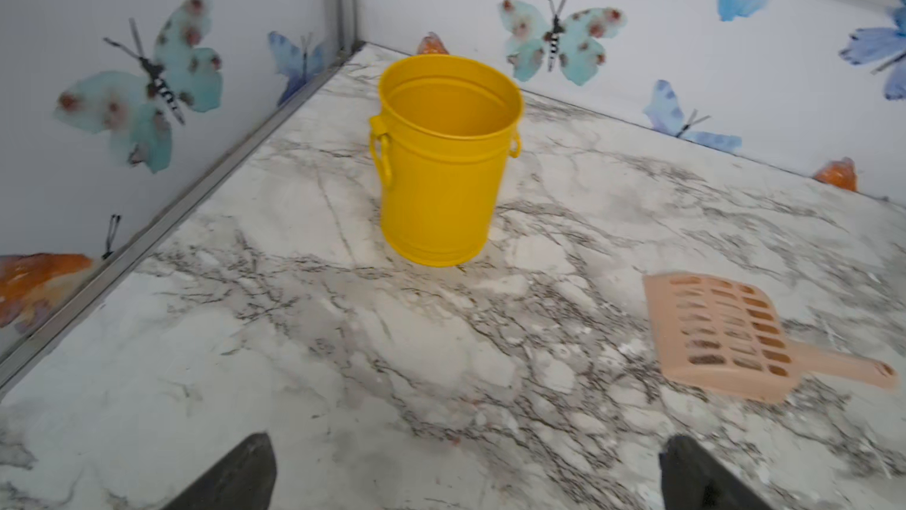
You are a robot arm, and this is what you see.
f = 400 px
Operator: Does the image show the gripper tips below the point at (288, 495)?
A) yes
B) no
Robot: B
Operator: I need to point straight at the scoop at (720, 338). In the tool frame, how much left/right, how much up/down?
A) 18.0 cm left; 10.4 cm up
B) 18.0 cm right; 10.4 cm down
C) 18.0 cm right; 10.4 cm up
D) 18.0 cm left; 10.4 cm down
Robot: B
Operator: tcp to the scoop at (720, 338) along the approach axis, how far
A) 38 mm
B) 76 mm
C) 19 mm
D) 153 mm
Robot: D
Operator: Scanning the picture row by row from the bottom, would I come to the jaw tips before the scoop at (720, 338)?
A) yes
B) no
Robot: A
